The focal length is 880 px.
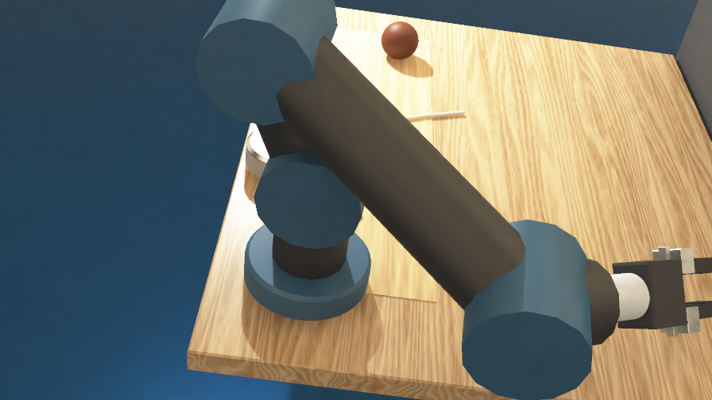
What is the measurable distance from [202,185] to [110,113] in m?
0.390

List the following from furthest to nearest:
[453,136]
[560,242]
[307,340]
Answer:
[453,136] → [307,340] → [560,242]

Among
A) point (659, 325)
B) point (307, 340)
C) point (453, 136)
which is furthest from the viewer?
point (453, 136)

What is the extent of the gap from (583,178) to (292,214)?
49.4 centimetres

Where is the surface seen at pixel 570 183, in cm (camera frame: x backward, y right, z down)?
(-115.5, 28.0, -2.1)

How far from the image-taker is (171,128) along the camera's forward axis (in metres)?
2.356

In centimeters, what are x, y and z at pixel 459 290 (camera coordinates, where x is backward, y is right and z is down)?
(-72.3, 8.5, 7.5)

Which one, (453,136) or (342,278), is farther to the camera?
(453,136)

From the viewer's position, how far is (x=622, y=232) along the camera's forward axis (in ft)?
3.570

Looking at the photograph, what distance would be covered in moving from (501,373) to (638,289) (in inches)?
6.61

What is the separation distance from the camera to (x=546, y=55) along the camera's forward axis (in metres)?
1.420

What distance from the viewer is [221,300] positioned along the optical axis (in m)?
0.917

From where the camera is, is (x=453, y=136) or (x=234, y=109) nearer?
(x=234, y=109)

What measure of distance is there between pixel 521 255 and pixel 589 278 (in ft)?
0.221

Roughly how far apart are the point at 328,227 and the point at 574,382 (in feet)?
0.878

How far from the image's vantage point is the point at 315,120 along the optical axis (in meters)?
0.741

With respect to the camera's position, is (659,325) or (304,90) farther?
(659,325)

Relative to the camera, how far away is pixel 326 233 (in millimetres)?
840

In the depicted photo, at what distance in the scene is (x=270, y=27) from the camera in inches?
28.13

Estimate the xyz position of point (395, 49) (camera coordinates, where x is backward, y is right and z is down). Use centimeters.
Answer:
(-131.5, 5.9, -22.4)

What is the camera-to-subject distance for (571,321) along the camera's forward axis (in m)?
0.671

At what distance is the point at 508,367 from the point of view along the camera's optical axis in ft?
2.315

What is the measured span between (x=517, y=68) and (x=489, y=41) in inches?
3.35
